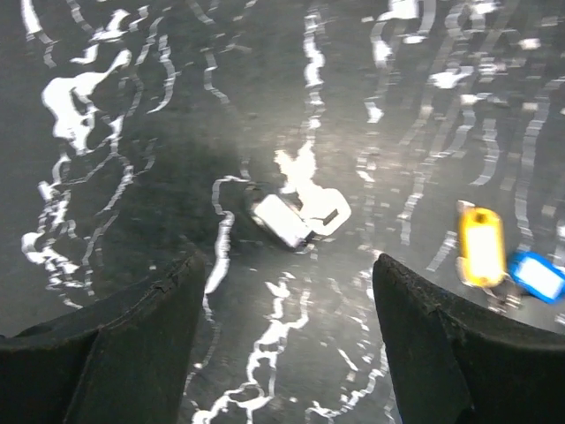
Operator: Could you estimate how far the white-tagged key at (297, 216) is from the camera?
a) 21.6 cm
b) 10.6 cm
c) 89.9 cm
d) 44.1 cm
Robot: a)
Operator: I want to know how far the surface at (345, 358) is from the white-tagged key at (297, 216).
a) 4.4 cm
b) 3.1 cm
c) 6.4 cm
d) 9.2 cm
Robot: d)
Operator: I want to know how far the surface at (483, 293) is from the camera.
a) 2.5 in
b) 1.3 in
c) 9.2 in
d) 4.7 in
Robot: c)
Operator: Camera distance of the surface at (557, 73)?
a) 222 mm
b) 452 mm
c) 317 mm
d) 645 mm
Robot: a)
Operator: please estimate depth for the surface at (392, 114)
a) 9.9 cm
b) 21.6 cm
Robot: b)
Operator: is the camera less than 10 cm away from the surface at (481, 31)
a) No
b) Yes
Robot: a)
